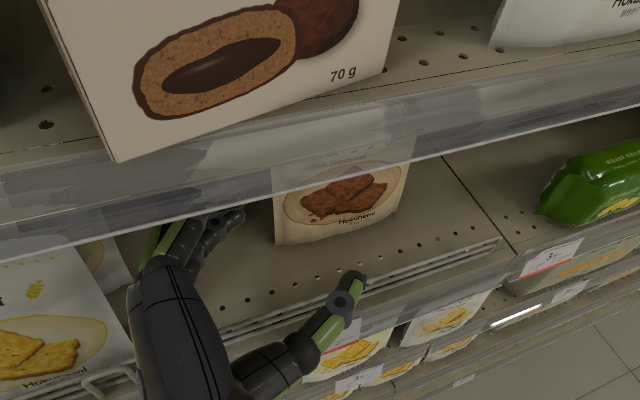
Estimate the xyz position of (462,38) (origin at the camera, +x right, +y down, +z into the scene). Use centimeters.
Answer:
(6.5, -7.3, 18.5)

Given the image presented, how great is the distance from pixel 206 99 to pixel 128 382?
0.788ft

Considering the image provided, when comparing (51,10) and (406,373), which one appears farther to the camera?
(406,373)

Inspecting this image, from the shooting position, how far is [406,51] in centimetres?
17.4

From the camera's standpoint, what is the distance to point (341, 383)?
0.53m

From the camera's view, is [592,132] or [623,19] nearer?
[623,19]

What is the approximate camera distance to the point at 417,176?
42.4 cm

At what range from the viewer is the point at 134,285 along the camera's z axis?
187 mm

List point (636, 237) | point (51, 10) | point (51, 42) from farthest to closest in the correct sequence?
point (636, 237), point (51, 42), point (51, 10)

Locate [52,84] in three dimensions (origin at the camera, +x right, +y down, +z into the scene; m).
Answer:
(-0.092, -0.040, 0.140)

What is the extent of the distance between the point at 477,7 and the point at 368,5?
103 millimetres

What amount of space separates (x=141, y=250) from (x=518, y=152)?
405 millimetres

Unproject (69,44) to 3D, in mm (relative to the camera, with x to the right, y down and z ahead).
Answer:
(-56, -35, 90)

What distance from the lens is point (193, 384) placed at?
0.485 ft

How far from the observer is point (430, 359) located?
2.530ft

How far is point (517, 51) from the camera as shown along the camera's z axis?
0.18 meters

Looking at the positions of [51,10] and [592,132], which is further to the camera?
[592,132]

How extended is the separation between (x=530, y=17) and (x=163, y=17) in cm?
15.3

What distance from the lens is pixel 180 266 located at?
7.21 inches

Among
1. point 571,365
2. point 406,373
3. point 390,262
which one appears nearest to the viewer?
point 390,262

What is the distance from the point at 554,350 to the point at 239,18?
1.53 m

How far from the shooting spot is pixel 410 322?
1.730 ft

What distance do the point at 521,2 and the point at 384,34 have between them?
0.225 ft
